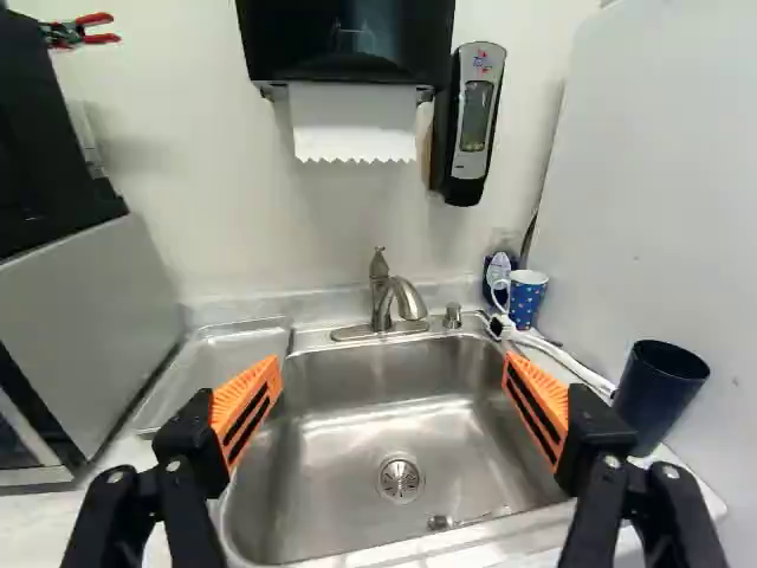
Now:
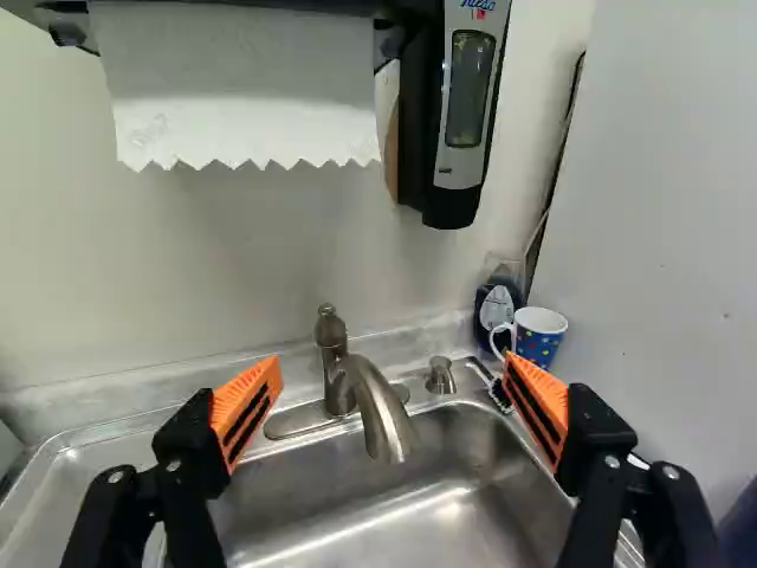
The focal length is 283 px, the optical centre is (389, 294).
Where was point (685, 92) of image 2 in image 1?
[617, 115]
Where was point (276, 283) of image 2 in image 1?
[343, 240]
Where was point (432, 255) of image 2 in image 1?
[451, 228]
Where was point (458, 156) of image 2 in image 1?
[468, 157]
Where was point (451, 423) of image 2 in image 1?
[457, 350]
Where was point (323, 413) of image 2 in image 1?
[369, 329]
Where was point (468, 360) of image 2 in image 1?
[477, 312]
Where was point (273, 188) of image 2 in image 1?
[349, 176]
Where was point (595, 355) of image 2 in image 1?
[565, 301]
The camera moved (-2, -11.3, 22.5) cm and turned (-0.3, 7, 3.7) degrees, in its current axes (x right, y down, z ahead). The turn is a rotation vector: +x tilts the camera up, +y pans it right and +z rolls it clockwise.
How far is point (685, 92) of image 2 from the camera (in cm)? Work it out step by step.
Match in image 1: (617, 115)
Lens distortion: too large to triangulate
Depth ≈ 31.0 cm
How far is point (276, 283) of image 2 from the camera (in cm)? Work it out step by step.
Match in image 1: (343, 240)
Lens distortion: small
Corrected for the turn = (343, 240) rotated by (0.3, -7, -3.7) degrees = (303, 241)
Parallax in y = 241 − 283 = -42 px
Pixels from centre = 241 − 294 = -53 px
Depth = (focal length × move down − pixels from centre × move ahead) / parallax = (283 × (-11.3) − (-53) × 22.5) / (-42) = (-3197.9 − (-1192.5)) / (-42) = -2005.4 / (-42) = 47.7 cm
